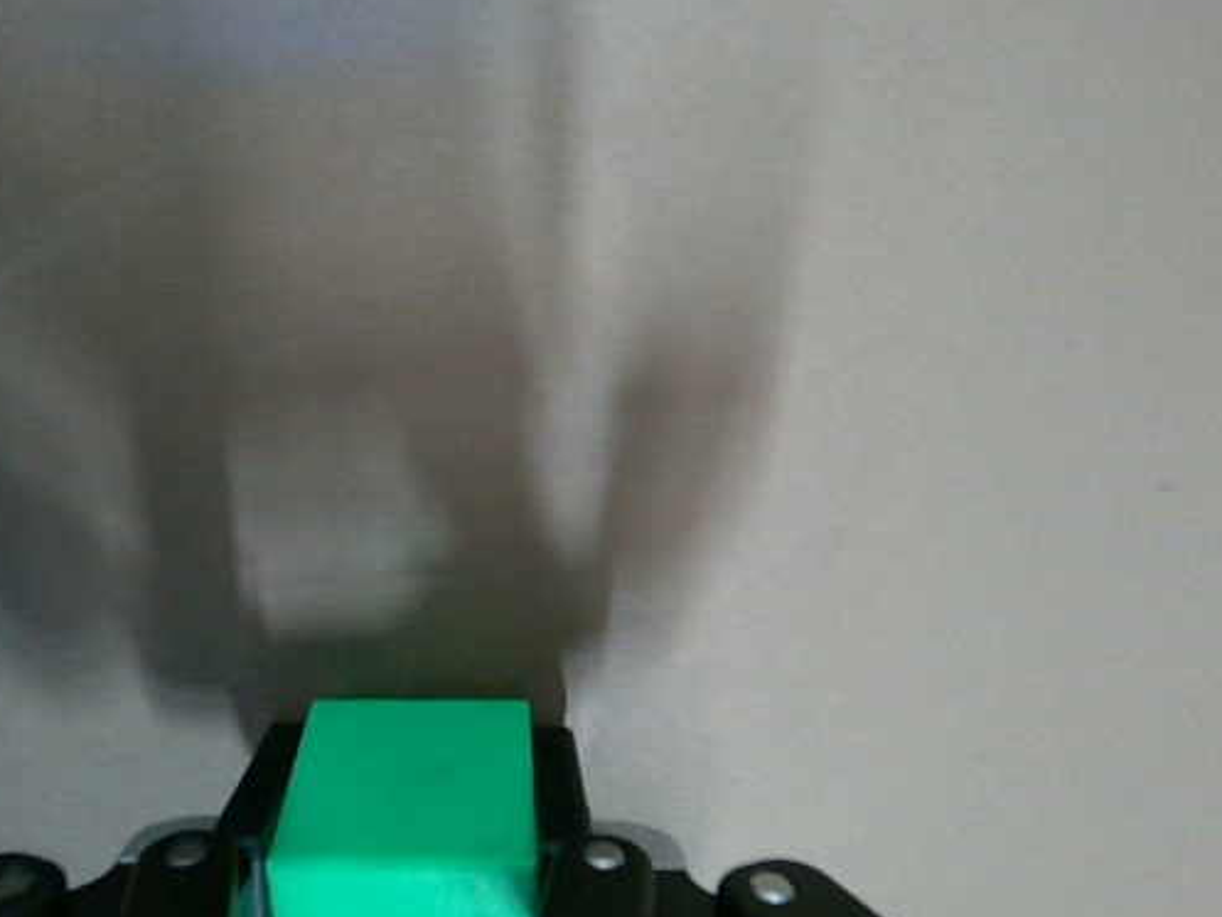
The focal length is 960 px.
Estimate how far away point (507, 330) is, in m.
0.13
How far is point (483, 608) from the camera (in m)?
0.15
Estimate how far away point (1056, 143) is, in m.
0.13
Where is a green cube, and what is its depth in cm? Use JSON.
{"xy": [414, 785], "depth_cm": 13.0}
